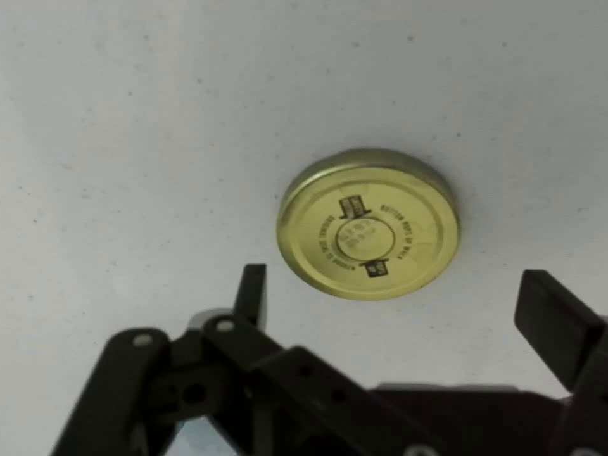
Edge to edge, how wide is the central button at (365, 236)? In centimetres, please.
Approximately 2.1 cm.
